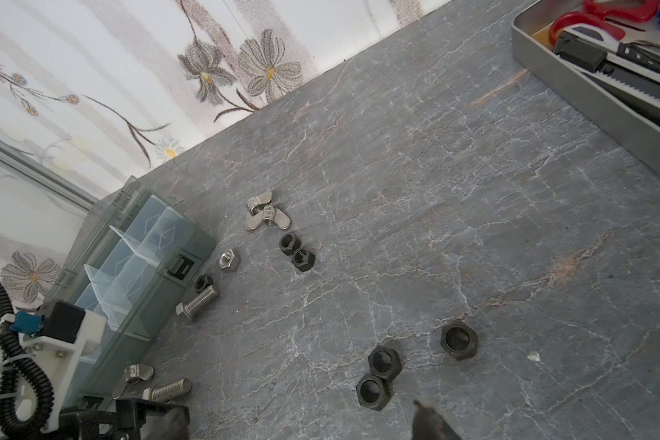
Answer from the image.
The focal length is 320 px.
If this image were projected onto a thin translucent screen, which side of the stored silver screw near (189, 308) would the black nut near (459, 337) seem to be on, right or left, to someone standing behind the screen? Left.
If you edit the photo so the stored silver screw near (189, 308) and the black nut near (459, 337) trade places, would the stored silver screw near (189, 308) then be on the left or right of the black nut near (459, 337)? Right.
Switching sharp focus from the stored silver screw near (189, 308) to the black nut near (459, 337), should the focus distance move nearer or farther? Nearer.
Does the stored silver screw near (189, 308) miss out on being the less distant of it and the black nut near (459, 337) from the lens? Yes.
